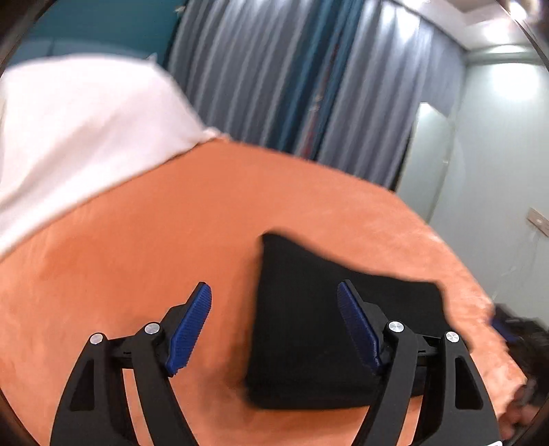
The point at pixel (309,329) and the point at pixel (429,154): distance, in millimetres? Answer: 2370 millimeters.
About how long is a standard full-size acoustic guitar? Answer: A standard full-size acoustic guitar is about one metre long.
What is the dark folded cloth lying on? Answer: The dark folded cloth is lying on a wide orange fabric surface.
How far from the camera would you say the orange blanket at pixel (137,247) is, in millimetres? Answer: 258 millimeters.
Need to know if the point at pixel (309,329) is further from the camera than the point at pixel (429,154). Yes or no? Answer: No.
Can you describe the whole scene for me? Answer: A piece of black fabric lies on a broad orange cloth surface, with white fabric off to the left. Tall grey and blue curtains hang in the background, next to a pale wall. Black gripper jaws with blue tips reach in from the bottom, and part of another gripper and a hand show at the right edge.
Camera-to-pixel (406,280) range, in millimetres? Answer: 256 millimeters.
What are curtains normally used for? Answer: Blocking light and giving privacy
